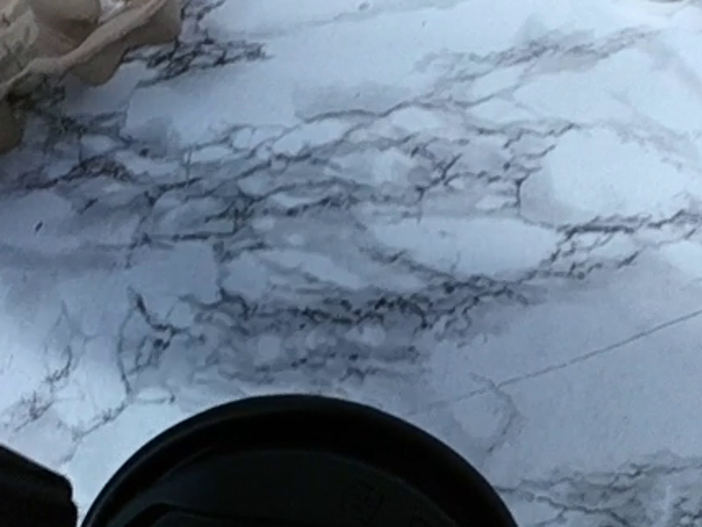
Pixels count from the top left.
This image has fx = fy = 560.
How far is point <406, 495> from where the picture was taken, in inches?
It's 3.3 inches away.
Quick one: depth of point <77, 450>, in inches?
Roughly 8.4 inches from the viewpoint.
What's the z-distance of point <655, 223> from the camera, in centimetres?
Its depth is about 21.5 centimetres.
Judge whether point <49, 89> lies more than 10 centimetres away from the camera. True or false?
True.
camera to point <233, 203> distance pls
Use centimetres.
Point <233, 203> sits about 24.3 centimetres away.
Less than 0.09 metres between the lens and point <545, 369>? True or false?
False.
